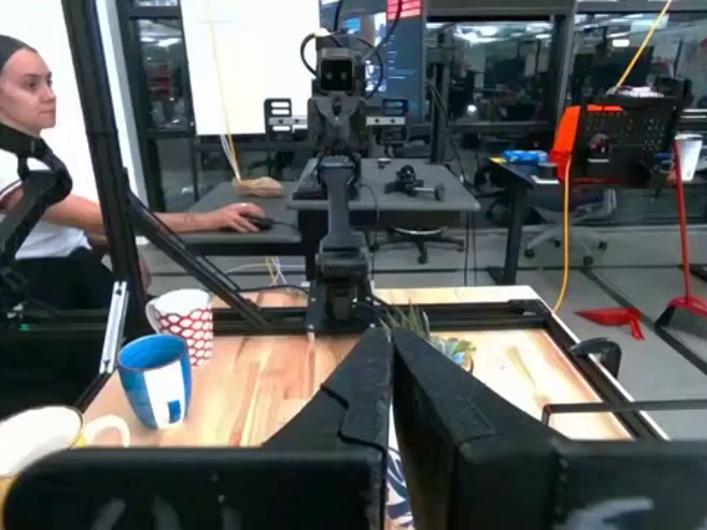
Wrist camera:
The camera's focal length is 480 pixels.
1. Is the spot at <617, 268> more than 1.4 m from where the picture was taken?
Yes.
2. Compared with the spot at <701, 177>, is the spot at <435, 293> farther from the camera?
No.
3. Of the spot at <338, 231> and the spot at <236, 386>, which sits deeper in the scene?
spot at <338, 231>
